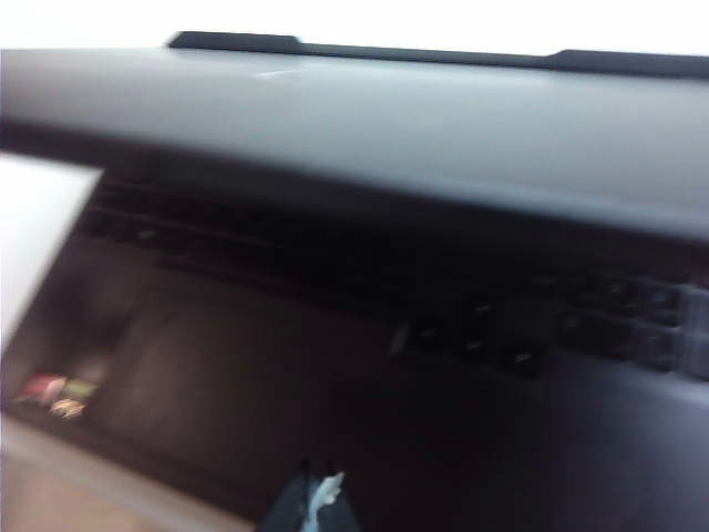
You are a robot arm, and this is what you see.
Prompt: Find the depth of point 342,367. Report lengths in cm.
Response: about 23.2 centimeters

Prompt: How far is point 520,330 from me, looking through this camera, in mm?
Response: about 218 millimeters

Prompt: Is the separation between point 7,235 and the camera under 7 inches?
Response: no

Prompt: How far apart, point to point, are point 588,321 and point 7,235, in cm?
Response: about 36.7 centimeters

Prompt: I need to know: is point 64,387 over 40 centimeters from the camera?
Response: no

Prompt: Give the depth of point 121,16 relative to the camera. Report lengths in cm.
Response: about 41.0 centimeters

